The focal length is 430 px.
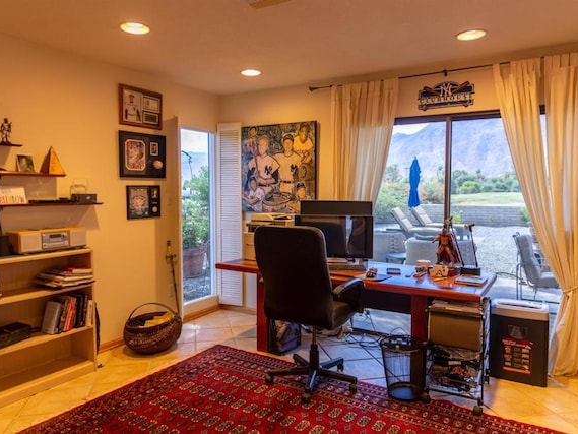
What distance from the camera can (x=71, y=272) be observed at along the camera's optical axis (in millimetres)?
3049

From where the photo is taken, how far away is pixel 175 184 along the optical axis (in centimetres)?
415

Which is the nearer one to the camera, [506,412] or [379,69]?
[506,412]

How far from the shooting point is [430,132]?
3.70m

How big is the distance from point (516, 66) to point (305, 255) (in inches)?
84.5

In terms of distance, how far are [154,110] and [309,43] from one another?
1.66 m

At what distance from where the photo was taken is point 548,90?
308 cm

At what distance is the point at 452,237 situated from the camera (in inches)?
124

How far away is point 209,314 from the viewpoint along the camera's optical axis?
15.0ft

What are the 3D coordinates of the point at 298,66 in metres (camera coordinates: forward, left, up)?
(3.58, -0.08, 1.25)

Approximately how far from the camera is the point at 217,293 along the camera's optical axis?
4.78 meters

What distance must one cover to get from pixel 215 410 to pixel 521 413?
1834mm

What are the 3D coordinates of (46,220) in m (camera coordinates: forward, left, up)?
(3.16, 1.78, -0.02)

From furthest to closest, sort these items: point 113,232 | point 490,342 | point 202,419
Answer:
point 113,232, point 490,342, point 202,419

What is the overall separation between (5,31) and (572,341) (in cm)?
439

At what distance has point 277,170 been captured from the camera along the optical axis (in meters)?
4.31

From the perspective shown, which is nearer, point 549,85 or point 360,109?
point 549,85

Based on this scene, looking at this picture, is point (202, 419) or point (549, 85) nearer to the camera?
point (202, 419)

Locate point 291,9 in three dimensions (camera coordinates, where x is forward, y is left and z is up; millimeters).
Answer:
(2434, -11, 1167)

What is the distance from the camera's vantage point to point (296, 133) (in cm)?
420

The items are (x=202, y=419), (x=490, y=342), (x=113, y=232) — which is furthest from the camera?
(x=113, y=232)

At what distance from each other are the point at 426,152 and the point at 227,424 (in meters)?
2.64

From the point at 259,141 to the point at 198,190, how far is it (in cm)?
83
